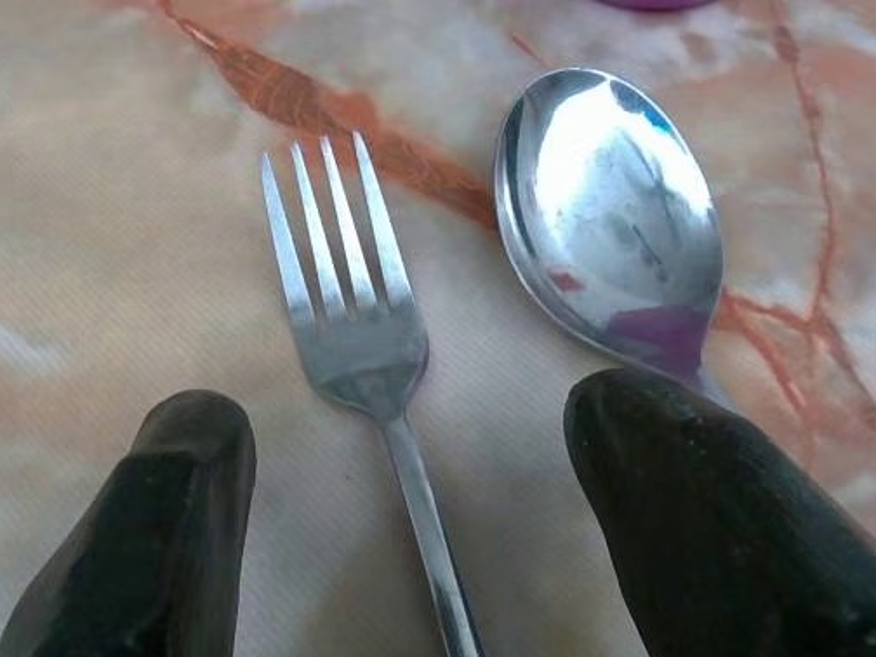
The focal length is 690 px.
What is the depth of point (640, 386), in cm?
8.9
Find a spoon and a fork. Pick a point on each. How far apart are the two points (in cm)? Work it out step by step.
Spoon: pixel (609, 200), depth ≈ 12.7 cm
Fork: pixel (374, 357), depth ≈ 12.5 cm
Offset across the image ≈ 5.2 cm
Depth offset = 12.7 - 12.5 = 0.2 cm
Distance = √(offset across the image² + depth offset²) = √(5.2² + 0.2²) = 5.2 cm
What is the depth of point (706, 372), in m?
0.126
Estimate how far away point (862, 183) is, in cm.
14.3
